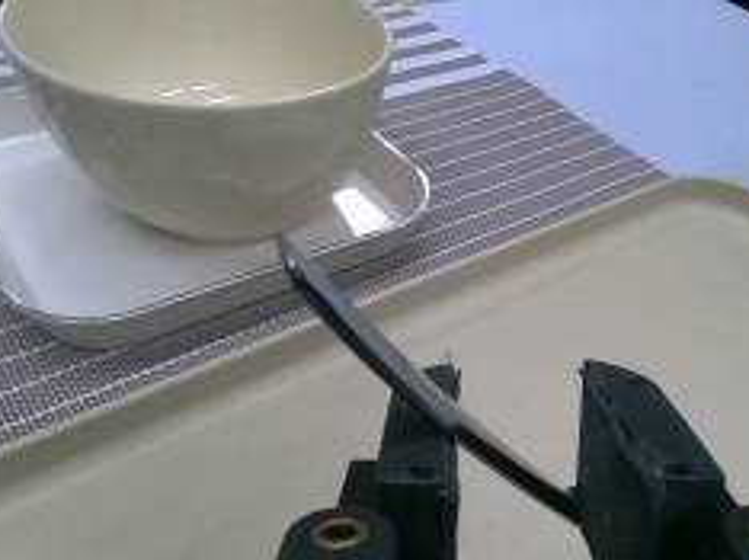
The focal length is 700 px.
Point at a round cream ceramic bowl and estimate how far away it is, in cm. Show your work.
Position in the image: (260, 104)
Opposite edges: (43, 120), (372, 120)
Apparent size = 372 − 43 = 329 px
Physical size ≈ 9.7 cm
Distance from the camera = focal length × physical size / apparent size = 700 × 9.7 / 329 = 20.6 cm
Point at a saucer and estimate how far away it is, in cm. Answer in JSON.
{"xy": [110, 280], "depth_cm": 23.1}
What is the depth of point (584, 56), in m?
0.42
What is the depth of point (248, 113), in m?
0.19
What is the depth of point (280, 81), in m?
0.28
